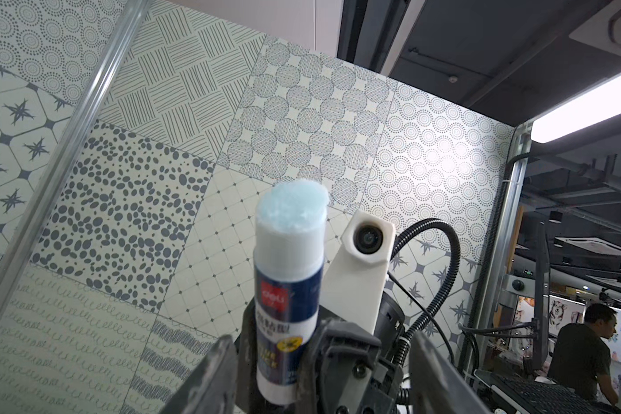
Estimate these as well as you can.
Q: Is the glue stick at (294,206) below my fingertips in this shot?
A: No.
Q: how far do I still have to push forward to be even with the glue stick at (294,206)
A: Around 1.7 cm forward.
